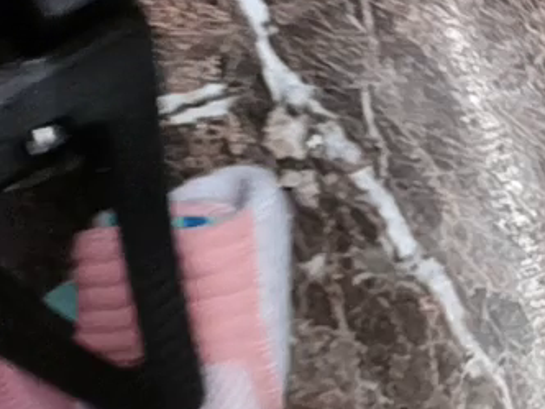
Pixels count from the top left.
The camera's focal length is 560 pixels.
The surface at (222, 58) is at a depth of 14.8cm.
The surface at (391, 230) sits 13.3cm from the camera.
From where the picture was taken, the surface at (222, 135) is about 14.4cm away.
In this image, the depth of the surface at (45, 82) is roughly 8.1cm.
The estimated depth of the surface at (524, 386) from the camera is 12.2cm.
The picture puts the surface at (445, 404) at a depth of 12.4cm.
